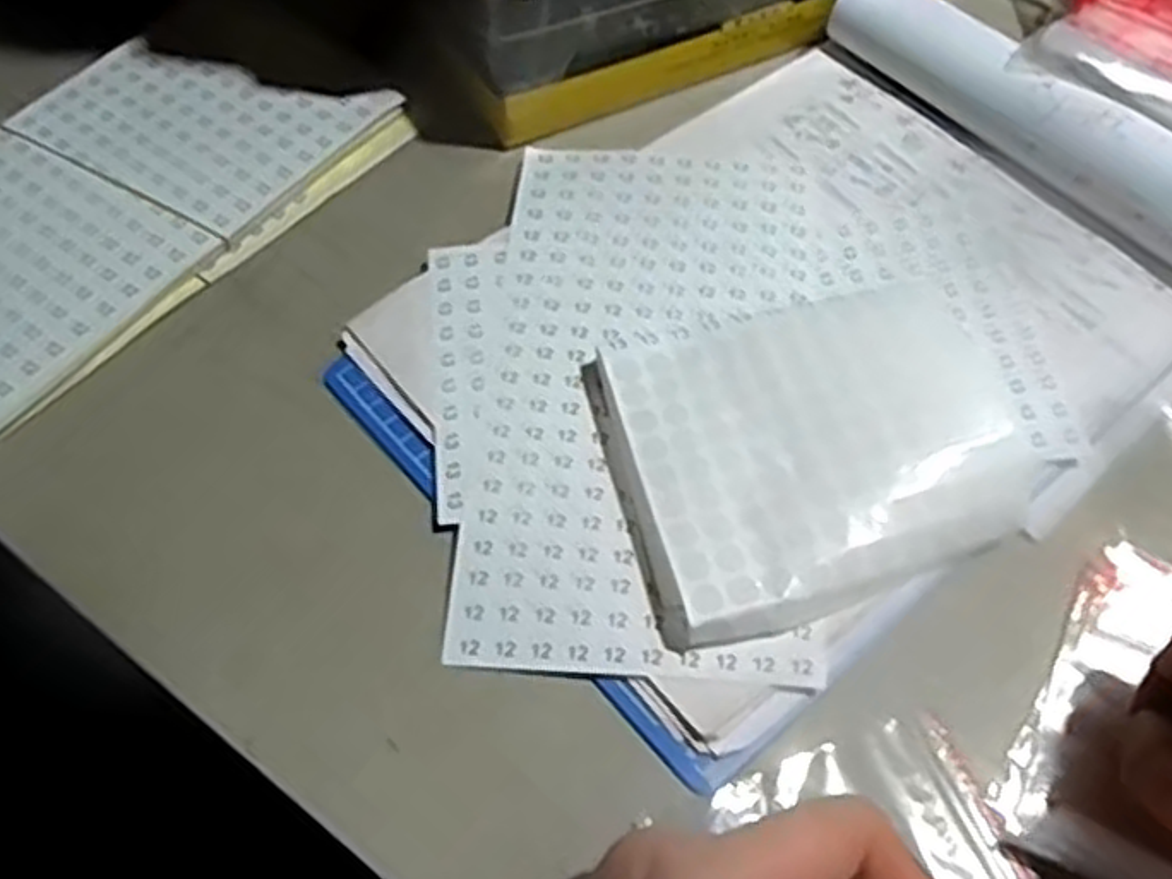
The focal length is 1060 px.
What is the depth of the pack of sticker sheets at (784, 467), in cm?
36.8
